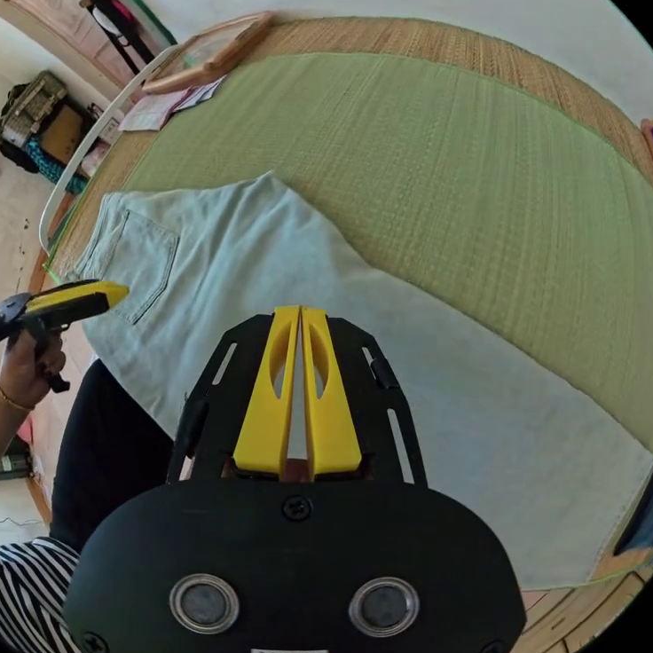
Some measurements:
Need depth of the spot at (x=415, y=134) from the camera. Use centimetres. The camera is 31.9 cm from the spot at (x=415, y=134).
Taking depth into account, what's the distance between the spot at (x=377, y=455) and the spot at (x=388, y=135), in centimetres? 44.4 cm
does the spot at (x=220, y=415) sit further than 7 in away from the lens Nope
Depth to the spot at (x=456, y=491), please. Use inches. Estimated at 9.4 in.
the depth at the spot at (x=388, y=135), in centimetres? About 32.9 cm.
